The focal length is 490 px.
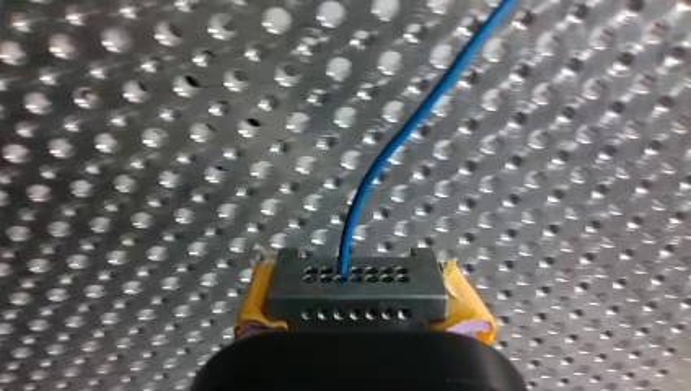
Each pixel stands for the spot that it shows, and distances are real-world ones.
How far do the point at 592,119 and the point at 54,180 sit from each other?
23.1cm

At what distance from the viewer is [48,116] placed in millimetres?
199

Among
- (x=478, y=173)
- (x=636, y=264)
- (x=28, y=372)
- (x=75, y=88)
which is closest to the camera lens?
(x=75, y=88)

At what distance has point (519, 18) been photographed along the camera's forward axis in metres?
0.18

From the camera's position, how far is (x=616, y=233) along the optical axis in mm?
239

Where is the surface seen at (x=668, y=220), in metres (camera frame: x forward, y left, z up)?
(0.235, -0.154, -0.005)

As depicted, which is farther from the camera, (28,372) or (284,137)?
(28,372)

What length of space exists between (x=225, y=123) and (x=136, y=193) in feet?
0.18

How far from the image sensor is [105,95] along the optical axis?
194mm

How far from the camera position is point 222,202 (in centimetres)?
22.4

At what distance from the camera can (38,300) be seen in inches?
10.08

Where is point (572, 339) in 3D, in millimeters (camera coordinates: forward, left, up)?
(283, -129, -75)

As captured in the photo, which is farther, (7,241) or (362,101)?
(7,241)

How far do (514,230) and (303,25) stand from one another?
13.6 centimetres

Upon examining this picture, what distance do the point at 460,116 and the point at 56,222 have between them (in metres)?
0.19

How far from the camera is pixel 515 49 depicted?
0.616ft

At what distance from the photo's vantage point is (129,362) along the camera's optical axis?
0.935 ft

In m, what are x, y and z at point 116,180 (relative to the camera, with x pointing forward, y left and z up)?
(0.216, 0.101, 0.013)

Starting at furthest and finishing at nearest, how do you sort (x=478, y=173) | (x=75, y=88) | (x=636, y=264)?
1. (x=636, y=264)
2. (x=478, y=173)
3. (x=75, y=88)

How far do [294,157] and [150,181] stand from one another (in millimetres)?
65

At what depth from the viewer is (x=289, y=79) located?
0.19 meters

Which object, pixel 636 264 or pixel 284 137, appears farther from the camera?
pixel 636 264

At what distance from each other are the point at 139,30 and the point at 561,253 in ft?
0.70
